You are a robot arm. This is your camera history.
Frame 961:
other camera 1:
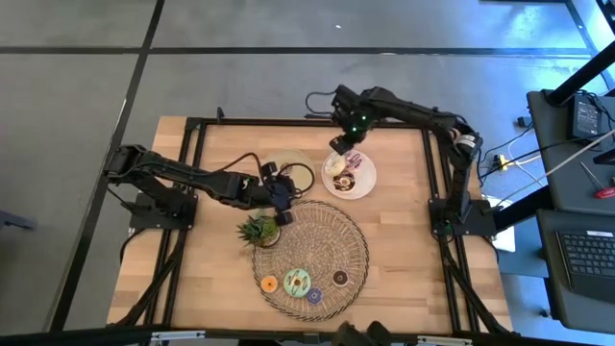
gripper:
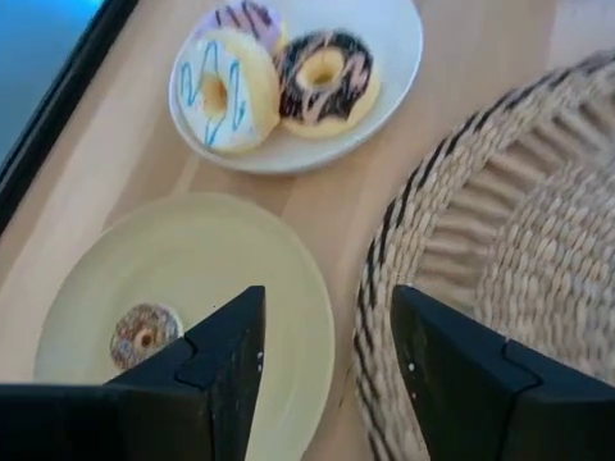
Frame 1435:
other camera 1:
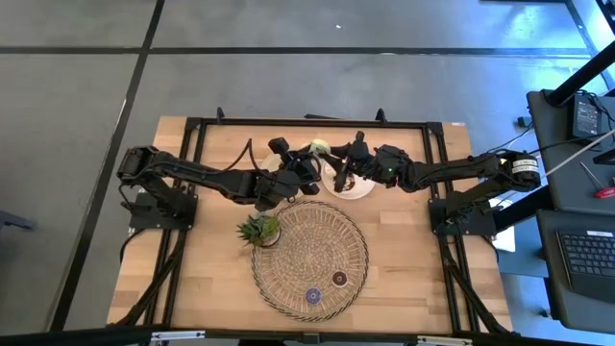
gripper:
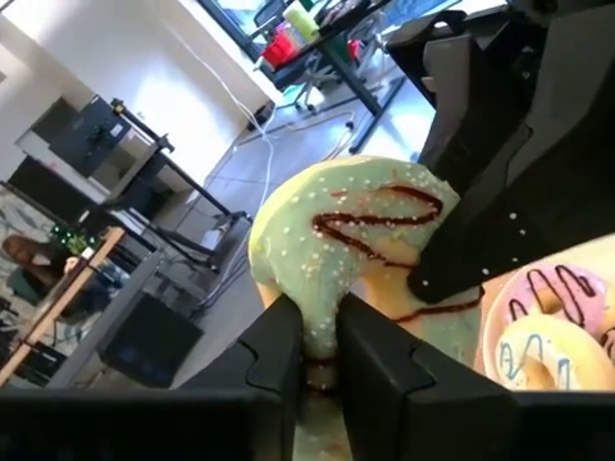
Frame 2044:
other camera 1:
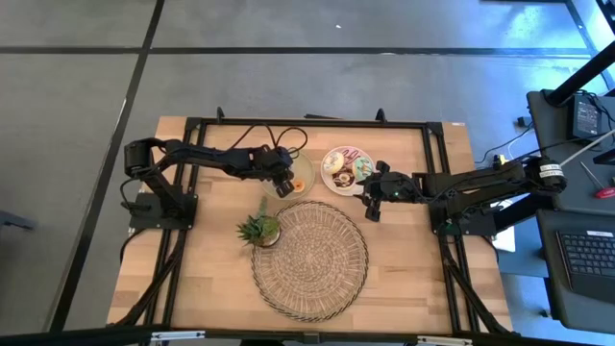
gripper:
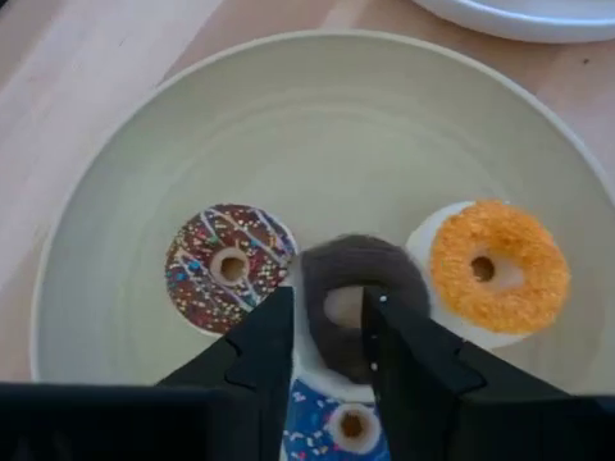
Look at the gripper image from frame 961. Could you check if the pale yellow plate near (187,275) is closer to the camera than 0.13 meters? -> No
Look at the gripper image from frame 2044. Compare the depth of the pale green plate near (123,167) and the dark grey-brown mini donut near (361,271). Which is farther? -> The pale green plate
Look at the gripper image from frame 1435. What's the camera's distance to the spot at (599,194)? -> Approx. 0.107 meters
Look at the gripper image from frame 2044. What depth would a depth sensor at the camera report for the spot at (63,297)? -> Approx. 0.136 meters
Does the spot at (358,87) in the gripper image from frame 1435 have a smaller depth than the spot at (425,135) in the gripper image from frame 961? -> No
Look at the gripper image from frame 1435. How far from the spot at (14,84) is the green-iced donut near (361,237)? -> Approx. 5.280 meters
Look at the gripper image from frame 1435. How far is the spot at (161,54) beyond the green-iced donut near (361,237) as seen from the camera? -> Approx. 4.819 meters
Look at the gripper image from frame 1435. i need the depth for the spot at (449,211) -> Approx. 0.117 meters
